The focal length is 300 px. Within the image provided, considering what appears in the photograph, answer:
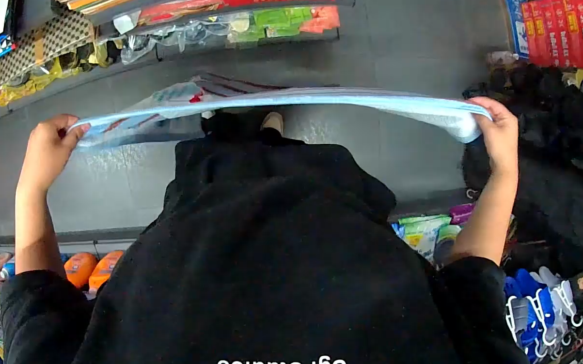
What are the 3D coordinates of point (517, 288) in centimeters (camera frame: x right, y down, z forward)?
(79.3, 34.1, 75.3)

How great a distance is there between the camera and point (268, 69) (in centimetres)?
122.4

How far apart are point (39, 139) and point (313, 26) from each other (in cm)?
96.4

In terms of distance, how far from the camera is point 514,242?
1.281 m

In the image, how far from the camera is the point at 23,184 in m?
0.263

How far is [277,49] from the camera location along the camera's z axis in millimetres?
1123

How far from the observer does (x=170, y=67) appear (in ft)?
3.596

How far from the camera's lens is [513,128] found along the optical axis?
1.192ft

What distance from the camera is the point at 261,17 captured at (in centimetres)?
89.2

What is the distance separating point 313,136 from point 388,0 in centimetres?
77.4

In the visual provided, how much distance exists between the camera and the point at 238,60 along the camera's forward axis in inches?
44.59

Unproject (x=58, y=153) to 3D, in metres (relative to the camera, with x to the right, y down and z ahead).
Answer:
(-0.297, -0.041, 0.297)

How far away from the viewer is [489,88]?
4.475 ft

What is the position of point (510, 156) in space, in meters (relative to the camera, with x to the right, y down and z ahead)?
(0.337, -0.042, 0.363)

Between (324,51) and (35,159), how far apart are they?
3.765ft
